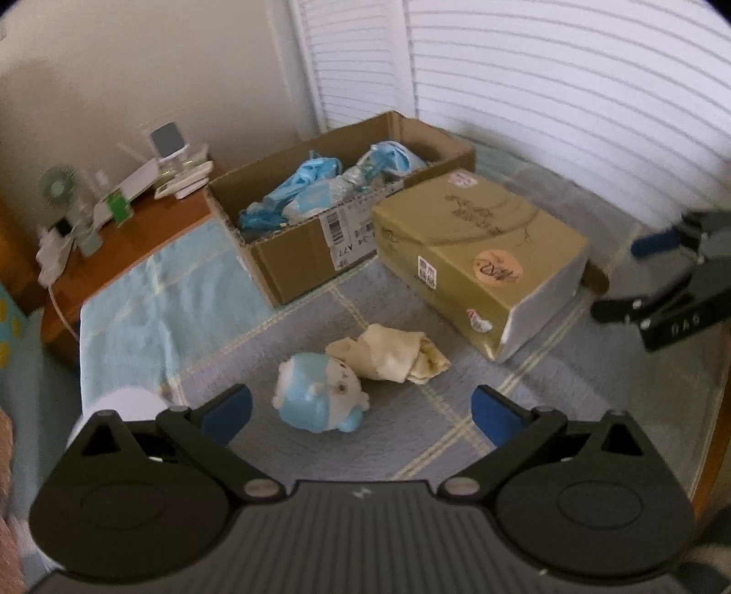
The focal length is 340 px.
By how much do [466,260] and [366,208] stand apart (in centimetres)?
9.7

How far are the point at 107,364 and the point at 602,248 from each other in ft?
1.602

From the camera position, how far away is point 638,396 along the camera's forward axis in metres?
0.168

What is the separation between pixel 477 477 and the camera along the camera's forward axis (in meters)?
0.063

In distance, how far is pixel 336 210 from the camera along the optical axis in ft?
0.783

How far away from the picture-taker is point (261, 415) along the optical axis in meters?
0.213

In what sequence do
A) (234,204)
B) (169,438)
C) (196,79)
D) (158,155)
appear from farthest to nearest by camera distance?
(196,79), (158,155), (234,204), (169,438)

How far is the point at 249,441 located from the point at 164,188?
626mm

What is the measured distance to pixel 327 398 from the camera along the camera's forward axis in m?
0.177

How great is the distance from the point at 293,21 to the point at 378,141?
0.682m

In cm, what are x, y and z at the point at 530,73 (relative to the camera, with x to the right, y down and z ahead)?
(20.5, -28.3, 30.2)

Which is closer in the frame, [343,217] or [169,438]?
[169,438]

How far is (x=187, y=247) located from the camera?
0.357 m

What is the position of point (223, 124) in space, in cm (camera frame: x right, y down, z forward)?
(-37.9, -50.0, 77.9)

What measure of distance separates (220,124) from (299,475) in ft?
2.985

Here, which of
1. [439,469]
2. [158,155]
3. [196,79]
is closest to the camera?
[439,469]

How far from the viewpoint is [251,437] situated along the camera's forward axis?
0.668ft

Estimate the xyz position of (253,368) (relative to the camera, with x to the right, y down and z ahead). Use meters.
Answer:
(-0.079, 0.045, 0.239)

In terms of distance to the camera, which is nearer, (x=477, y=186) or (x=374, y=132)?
(x=477, y=186)

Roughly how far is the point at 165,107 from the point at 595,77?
90.1 cm

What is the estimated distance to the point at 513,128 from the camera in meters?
0.380

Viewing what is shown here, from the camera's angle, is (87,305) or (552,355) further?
(87,305)

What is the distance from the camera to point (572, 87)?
0.882ft
